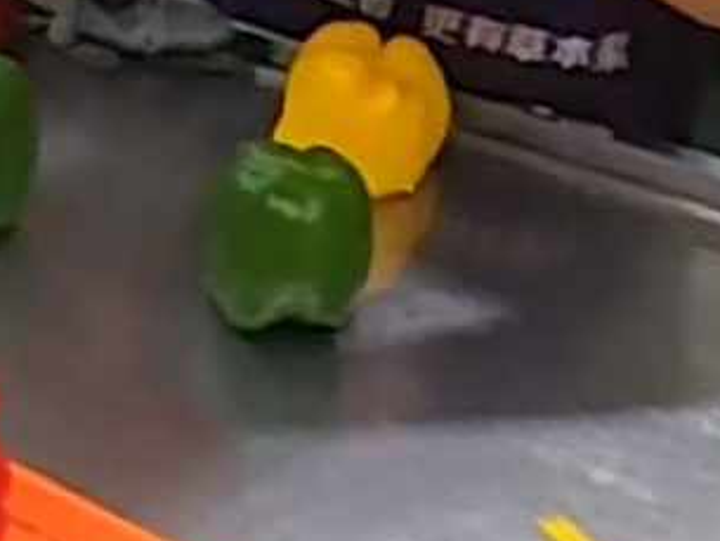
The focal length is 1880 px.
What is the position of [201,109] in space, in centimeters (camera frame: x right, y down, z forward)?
(-10.5, -10.7, 124.4)

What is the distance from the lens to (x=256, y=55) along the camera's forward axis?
1216mm

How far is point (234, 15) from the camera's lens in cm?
118.1

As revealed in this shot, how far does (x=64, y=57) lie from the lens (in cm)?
115.6

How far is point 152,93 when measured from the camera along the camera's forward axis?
1.22m

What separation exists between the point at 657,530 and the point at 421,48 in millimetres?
333

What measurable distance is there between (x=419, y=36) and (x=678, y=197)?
18.6cm

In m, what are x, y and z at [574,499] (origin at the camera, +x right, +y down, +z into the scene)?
(0.102, 0.109, 0.912)

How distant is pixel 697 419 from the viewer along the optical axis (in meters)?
0.97

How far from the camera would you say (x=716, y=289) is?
3.477ft

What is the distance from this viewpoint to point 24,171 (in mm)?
1032

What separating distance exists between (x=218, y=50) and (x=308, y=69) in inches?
5.20

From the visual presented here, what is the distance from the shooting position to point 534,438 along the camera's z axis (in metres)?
0.95

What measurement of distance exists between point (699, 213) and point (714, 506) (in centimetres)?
27.1

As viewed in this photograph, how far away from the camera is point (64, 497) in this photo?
65.0 centimetres

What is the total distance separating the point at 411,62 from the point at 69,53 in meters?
0.23

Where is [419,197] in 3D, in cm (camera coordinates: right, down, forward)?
(3.6, -4.4, 114.0)

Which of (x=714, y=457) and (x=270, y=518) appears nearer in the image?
(x=270, y=518)

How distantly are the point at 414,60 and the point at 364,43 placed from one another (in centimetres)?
3.0
